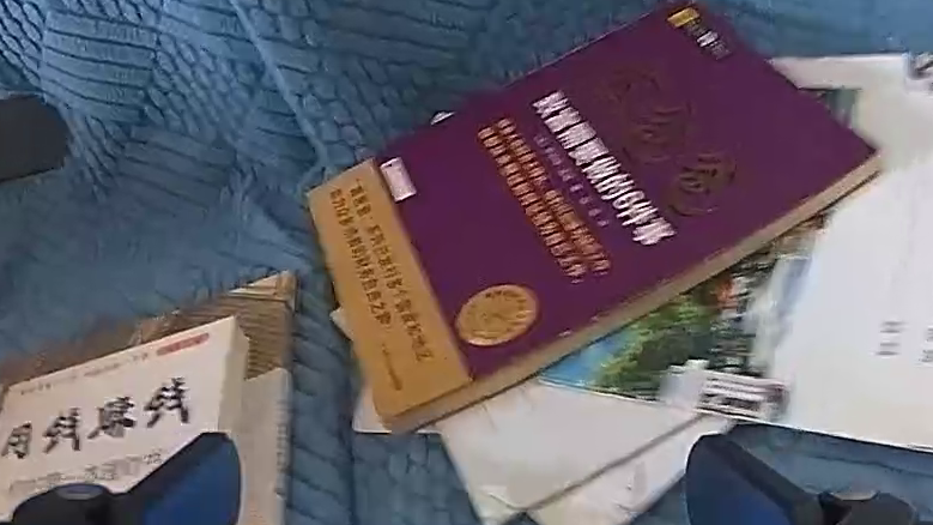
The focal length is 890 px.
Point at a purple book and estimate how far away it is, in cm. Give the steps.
Location: (599, 185)
Opposite edges: (346, 321), (787, 81)
Span in the image = √((787 - 346)² + (321 - 81)²) = 502 px
True span ≈ 21.0 cm
Distance = focal length · true span / span in the image = 890 · 21.0 / 502 = 37.2 cm
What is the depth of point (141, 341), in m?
0.412
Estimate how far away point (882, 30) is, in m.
0.370
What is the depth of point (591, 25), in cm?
41.9
